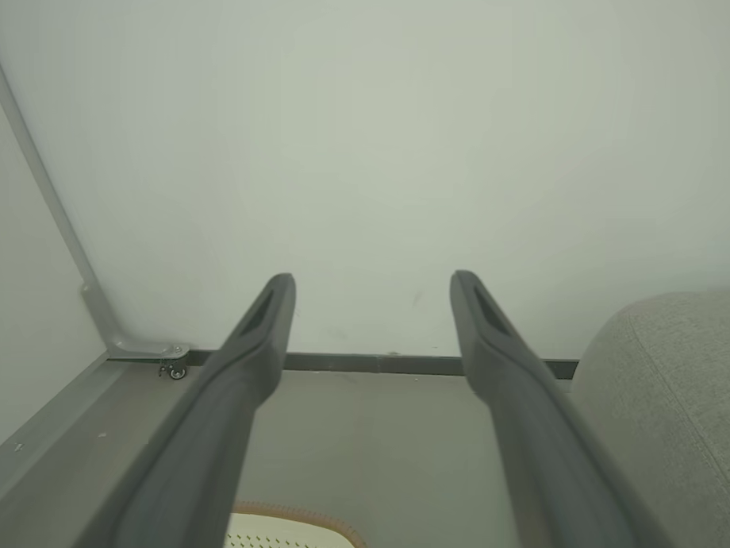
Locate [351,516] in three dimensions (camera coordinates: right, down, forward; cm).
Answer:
(-2.2, 39.9, 61.7)

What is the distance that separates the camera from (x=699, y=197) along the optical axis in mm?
620

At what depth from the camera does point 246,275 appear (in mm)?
871

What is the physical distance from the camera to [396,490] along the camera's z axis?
656 mm

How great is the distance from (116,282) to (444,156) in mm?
839

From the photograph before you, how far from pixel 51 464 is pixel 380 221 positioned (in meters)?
0.864

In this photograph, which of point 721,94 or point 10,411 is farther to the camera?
point 10,411

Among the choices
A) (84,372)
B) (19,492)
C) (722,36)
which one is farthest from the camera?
(84,372)

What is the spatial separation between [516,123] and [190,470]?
678 millimetres

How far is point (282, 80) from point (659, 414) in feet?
2.225

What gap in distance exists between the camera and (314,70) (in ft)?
2.139

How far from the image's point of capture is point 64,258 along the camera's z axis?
908 millimetres

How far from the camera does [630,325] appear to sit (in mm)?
429

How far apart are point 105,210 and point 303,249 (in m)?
0.467

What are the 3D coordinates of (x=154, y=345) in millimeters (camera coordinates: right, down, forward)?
(-549, 187, 995)

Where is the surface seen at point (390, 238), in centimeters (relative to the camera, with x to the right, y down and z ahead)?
(4.9, -6.7, 76.3)

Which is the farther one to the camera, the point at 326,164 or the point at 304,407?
the point at 304,407

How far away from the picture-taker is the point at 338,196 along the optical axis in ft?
2.442

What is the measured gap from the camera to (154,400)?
0.921 meters

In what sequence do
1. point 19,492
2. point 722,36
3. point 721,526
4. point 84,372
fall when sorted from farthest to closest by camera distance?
point 84,372
point 19,492
point 722,36
point 721,526

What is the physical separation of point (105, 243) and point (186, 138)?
0.369 meters

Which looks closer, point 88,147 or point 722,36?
point 722,36

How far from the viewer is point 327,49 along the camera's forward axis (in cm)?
63.3
